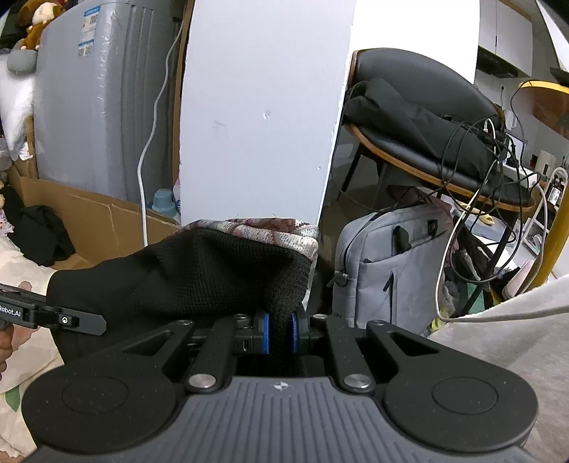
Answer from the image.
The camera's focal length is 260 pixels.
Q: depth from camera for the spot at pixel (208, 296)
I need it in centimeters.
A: 13.5
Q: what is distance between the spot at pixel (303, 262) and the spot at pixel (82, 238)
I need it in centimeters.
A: 74.6
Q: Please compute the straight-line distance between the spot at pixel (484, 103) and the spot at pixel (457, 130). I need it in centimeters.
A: 36.3
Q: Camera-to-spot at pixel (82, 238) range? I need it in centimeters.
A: 58.8
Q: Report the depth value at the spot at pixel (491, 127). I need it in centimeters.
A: 40.2
